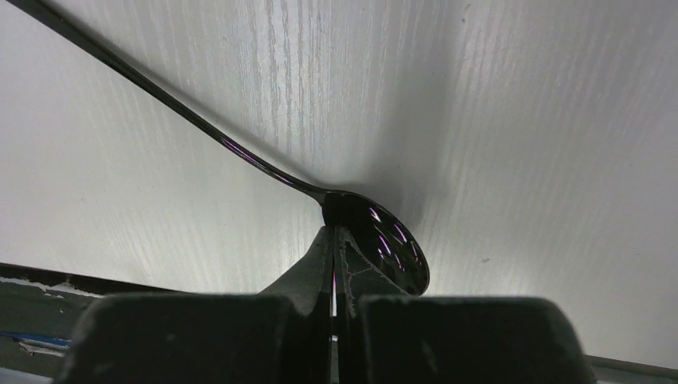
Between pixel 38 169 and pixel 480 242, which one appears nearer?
pixel 480 242

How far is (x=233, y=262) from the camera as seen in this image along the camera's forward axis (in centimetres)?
18.1

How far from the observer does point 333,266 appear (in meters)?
0.099

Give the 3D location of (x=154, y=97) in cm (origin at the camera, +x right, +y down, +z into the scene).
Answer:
(-7.3, -3.8, 13.6)

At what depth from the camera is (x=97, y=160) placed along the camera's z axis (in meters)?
0.160

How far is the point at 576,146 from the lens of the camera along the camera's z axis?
11.8 cm

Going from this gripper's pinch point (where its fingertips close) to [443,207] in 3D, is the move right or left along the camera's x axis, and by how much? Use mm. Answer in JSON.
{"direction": "right", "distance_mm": 45}

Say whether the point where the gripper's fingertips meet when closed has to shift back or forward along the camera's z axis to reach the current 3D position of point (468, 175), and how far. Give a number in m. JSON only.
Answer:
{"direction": "back", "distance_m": 0.019}

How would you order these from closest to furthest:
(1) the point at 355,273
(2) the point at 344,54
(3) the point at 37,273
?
(1) the point at 355,273 → (2) the point at 344,54 → (3) the point at 37,273

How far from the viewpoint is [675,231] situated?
5.01 inches

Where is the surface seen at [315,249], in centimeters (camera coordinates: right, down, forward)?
(-0.7, 1.8, 11.3)

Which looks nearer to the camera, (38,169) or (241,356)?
(241,356)

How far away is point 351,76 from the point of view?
4.70 inches

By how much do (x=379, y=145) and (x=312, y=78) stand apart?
0.113ft

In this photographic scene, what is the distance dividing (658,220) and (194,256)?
8.02 inches

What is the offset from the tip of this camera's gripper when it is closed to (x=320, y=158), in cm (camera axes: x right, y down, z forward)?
(-0.5, -3.1, -1.1)

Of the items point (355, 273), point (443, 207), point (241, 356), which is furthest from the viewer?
point (443, 207)

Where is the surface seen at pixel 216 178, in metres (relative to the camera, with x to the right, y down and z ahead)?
(-0.054, -0.007, 0.153)

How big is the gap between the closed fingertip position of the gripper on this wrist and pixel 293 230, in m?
0.022

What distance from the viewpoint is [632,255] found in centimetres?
13.6

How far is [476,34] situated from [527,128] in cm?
3.7

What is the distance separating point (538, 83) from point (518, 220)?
54mm

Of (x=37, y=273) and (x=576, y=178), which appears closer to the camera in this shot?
(x=576, y=178)

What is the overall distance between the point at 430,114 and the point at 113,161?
0.467 ft

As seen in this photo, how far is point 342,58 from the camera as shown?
117 millimetres

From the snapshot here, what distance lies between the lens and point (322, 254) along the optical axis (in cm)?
10.7

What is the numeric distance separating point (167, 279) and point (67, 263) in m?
0.067
